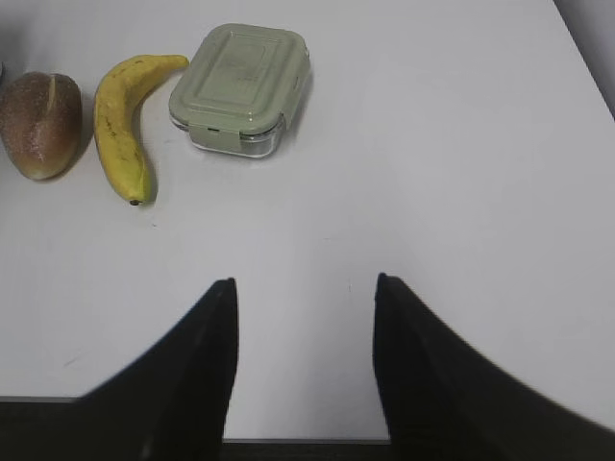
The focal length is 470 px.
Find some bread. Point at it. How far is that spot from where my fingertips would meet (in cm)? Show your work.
Where the fingertips would meet: pixel (305, 311), depth ≈ 12.1 cm
Bread: pixel (38, 124), depth ≈ 40.8 cm
Forward = object depth - fingertip depth = 40.8 - 12.1 = 28.7 cm
Right of the fingertips ≈ -23.1 cm
Down from the fingertips ≈ -10.2 cm
Total distance = √(forward² + right² + down²) = √(28.7² + (-23.1)² + (-10.2)²) = 38.2 cm
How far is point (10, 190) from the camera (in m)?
0.433
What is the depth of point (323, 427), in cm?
31.8
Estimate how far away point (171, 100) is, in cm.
41.6
